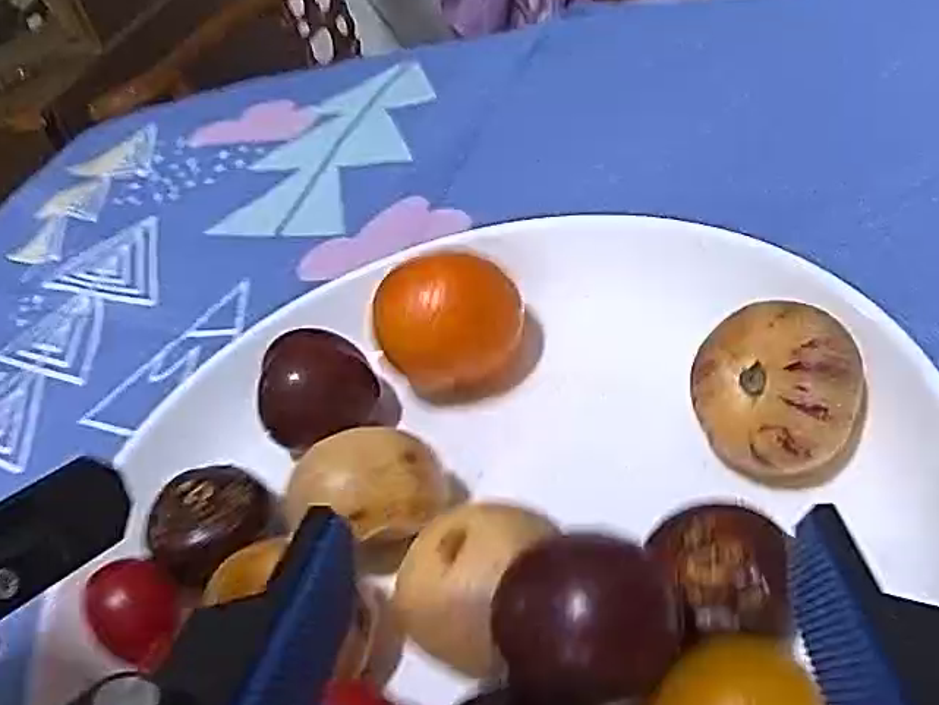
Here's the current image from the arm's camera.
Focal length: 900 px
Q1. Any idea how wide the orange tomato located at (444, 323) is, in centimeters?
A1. Looks like 4.6cm.

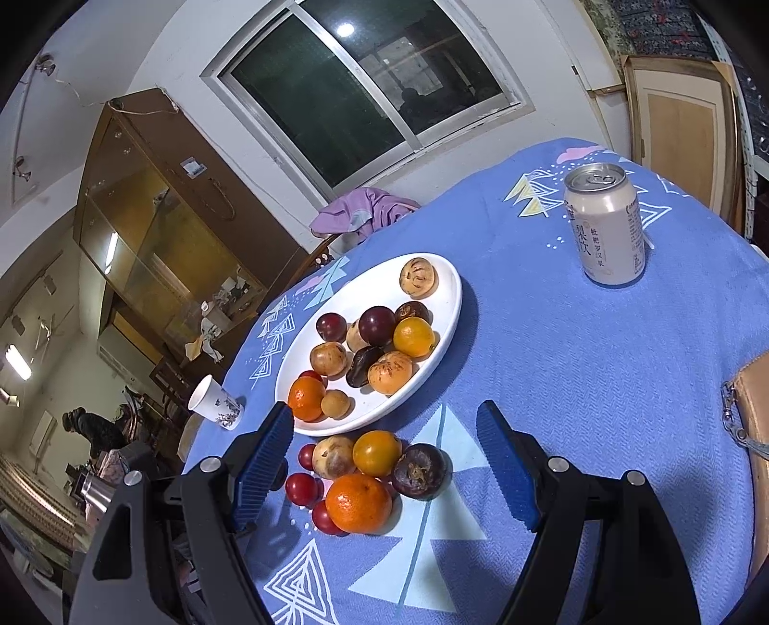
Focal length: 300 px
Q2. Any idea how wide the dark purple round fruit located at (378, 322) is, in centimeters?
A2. Looks like 3.7cm.

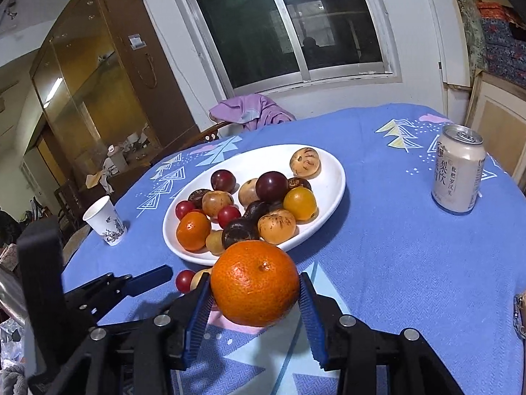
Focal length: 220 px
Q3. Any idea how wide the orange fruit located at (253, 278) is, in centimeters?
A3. Looks like 4.4cm.

